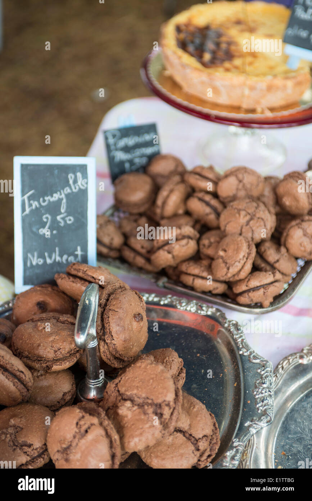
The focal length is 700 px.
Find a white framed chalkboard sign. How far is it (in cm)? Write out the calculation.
Pixel: (52, 216)
Edge pixels: (41, 282), (62, 157)
Apparent size = √((62 − 41)² + (282 − 157)²) = 127 px
True size ≈ 10.6 cm
Distance = focal length × true size / apparent size = 700 × 10.6 / 127 = 58.4 cm
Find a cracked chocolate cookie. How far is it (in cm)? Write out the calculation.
Pixel: (142, 404)
Edge pixels: (130, 452), (151, 360)
Apparent size = √((151 − 130)² + (452 − 360)²) = 94 px
True size ≈ 6.1 cm
Distance = focal length × true size / apparent size = 700 × 6.1 / 94 = 45.4 cm
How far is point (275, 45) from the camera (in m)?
0.869
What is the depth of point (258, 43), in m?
0.869
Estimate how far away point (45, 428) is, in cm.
47.2
